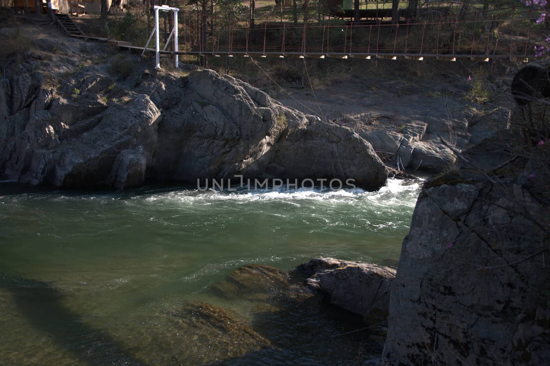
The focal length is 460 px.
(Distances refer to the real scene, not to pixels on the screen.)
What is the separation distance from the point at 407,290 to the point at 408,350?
68cm

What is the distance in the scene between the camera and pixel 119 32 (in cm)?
2404

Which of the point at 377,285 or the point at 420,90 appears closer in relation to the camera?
the point at 377,285

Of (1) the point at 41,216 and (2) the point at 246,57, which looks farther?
(2) the point at 246,57

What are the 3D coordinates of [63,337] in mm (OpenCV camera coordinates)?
(-3166, 2312, 6891)

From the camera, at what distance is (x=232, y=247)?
34.9 feet

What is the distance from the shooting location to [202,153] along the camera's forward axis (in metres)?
15.8

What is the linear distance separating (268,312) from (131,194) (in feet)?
26.5

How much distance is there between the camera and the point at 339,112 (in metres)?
21.2

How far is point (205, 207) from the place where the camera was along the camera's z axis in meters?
13.5

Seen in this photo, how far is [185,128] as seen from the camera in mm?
15791

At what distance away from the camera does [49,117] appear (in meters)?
14.9

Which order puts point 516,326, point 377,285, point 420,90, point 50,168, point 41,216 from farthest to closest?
point 420,90 → point 50,168 → point 41,216 → point 377,285 → point 516,326

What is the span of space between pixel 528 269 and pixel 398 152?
14.9m

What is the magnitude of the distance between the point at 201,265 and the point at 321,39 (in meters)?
21.8

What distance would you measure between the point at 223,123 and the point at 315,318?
31.3ft

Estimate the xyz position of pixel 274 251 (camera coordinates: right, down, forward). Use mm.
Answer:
(-8, 1571, 10523)

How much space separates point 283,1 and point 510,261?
34635 millimetres

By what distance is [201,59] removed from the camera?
71.5 ft

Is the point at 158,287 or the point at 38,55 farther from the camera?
the point at 38,55

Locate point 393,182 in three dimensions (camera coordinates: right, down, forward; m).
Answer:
(4.44, -0.01, 17.26)

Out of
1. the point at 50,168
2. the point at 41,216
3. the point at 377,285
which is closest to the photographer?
the point at 377,285

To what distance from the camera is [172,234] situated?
11258 millimetres
